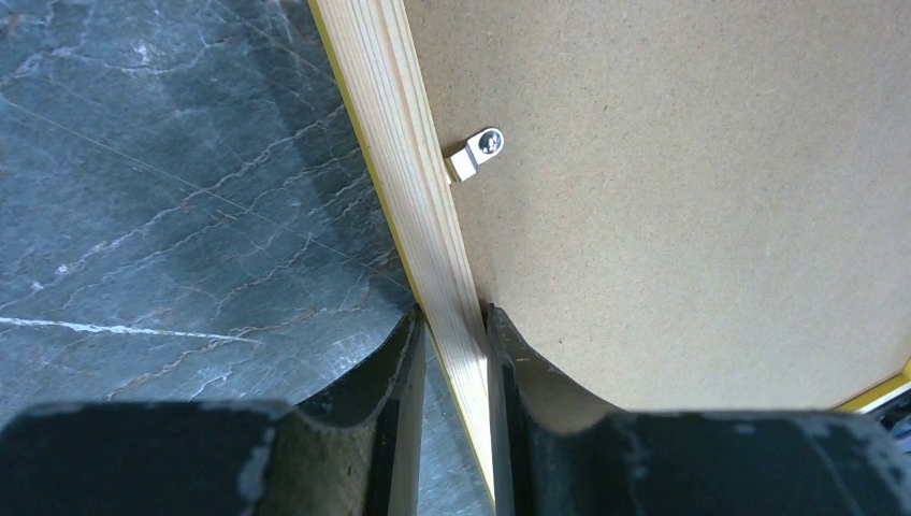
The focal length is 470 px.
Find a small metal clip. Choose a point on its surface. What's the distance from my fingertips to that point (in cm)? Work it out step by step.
Where the fingertips would meet: pixel (456, 317), depth ≈ 14.9 cm
Small metal clip: pixel (485, 144), depth ≈ 12.6 cm
Ahead = object depth - fingertip depth = 12.6 - 14.9 = -2.3 cm
Right of the fingertips ≈ 0.8 cm
Down from the fingertips ≈ -4.9 cm
Straight-line distance = sqrt(ahead^2 + right^2 + down^2) = sqrt((-2.3)^2 + 0.8^2 + (-4.9)^2) = 5.5 cm
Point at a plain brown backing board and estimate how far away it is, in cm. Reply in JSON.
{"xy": [684, 212], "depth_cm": 17.2}
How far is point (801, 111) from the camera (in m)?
0.164
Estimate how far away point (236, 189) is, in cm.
11.2
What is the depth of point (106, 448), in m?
0.032
